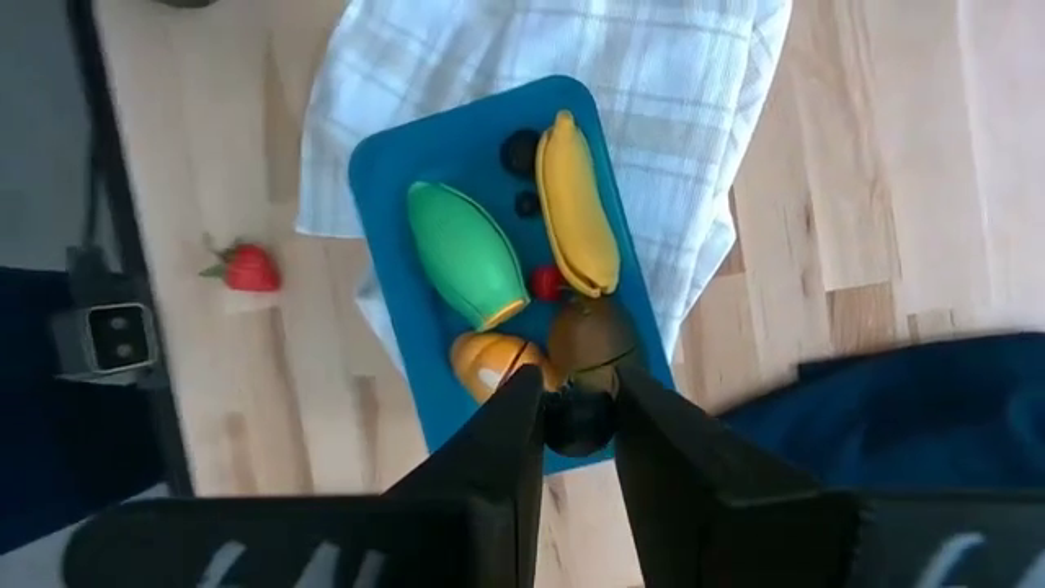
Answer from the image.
**More than 4.3 cm wide: is that true of the yellow banana?
Options: Yes | No**
No

**Figure out the length of the yellow banana.
Options: 17 cm | 9 cm**
9 cm

**What's the range from the camera to the green fruit?
Options: 14 cm | 28 cm**
28 cm

**From the camera, how far is the orange wedge?
Options: 30 cm | 19 cm**
30 cm

